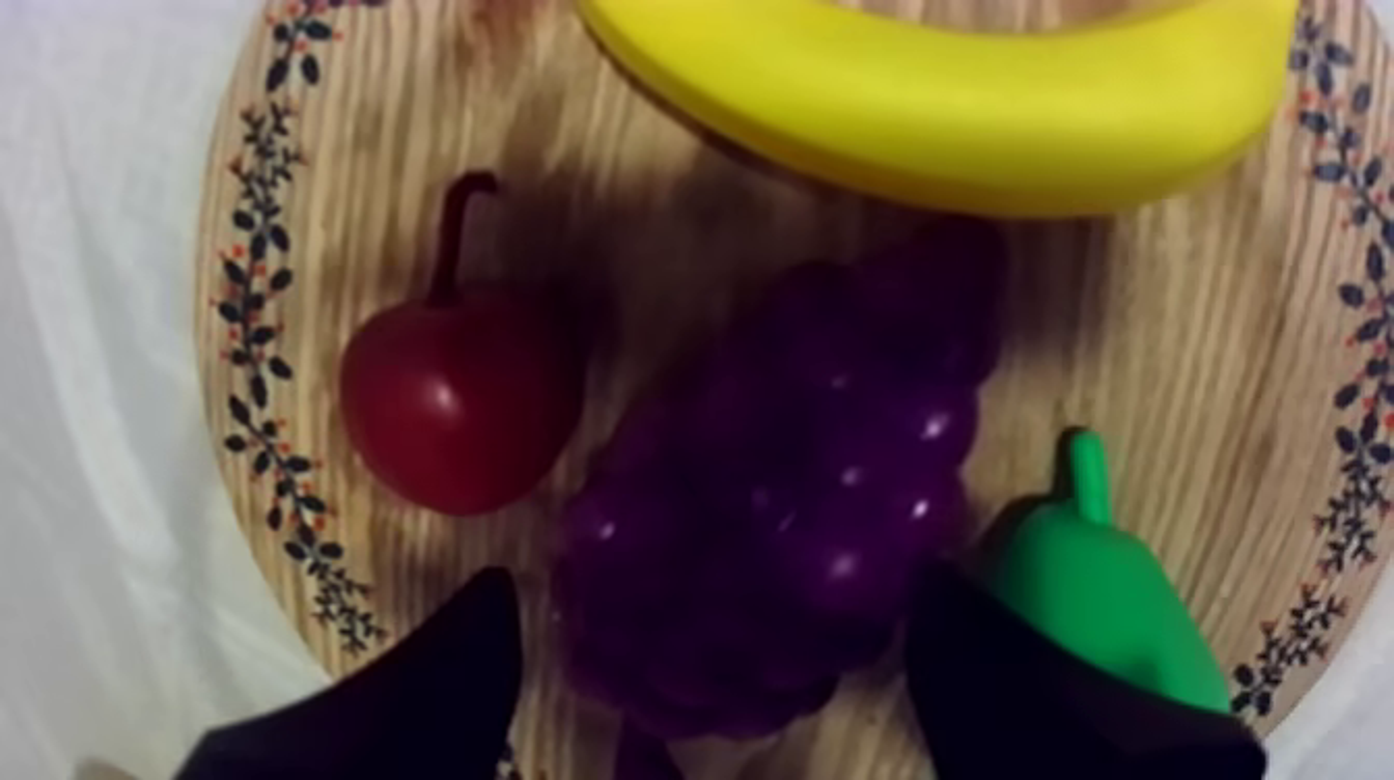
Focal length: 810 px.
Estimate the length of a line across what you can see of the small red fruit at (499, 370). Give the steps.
True size ≈ 4.4 cm
Endpoints: (401, 306), (576, 421)
Apparent size = sqrt((576 - 401)^2 + (421 - 306)^2) = 209 px
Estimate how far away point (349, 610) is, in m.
0.213
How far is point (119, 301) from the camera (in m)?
0.216
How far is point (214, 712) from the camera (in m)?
0.259
